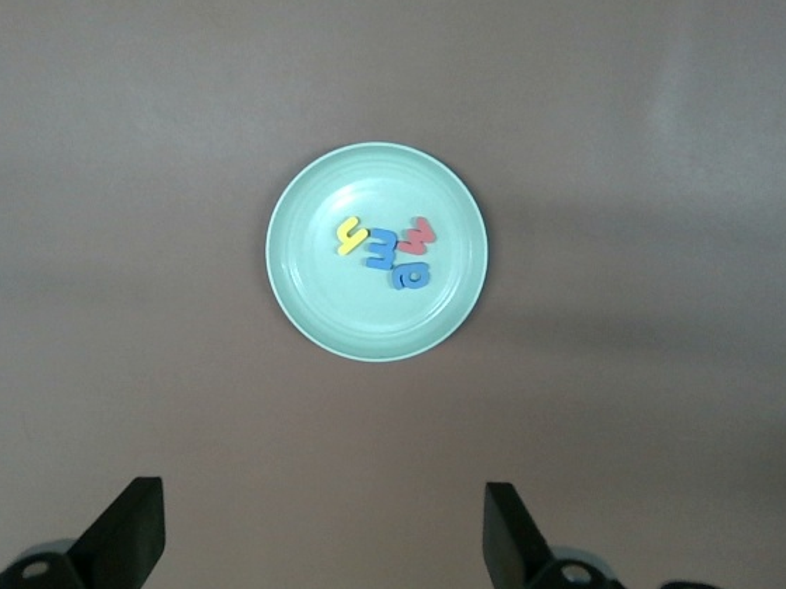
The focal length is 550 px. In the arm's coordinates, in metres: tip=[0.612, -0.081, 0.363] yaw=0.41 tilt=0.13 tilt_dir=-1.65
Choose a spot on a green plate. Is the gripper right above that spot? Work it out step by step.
Green plate: pixel (355, 313)
Going straight down, the gripper lands at: (372, 289)
Gap right in the image ≈ -0.017 m
Gap up in the image ≈ -0.023 m
Image right, in the arm's axes = (cos(yaw), sin(yaw)) = (cos(0.41), sin(0.41)) = (0.917, 0.399)
Image up, in the arm's axes = (-sin(yaw), cos(yaw)) = (-0.399, 0.917)
Move = gap right × image right + gap up × image up = -0.017 × (0.917, 0.399) + (-0.023) × (-0.399, 0.917) = (-0.006, -0.028) m
Goal = tip + move = (0.612, -0.081) + (-0.006, -0.028) = (0.606, -0.109) m
Length of the move = √((-0.006)² + (-0.028)²) = 0.029 m
Lined up (within 0.02 m)? 0.029 ≥ 0.02, so no
